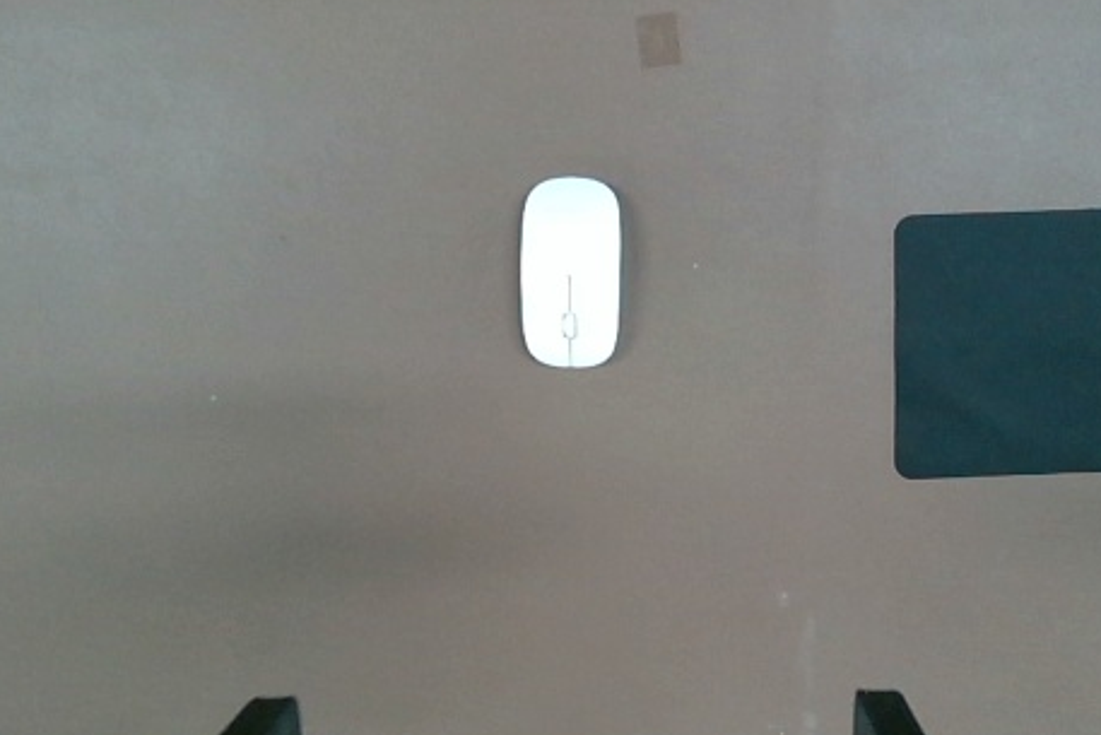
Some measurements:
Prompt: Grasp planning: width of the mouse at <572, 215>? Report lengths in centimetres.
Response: Probably around 5.8 cm.

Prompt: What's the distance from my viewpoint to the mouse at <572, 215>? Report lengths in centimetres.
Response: Somewhere near 54.2 cm.

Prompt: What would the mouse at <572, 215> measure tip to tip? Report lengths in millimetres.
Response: Roughly 112 mm.

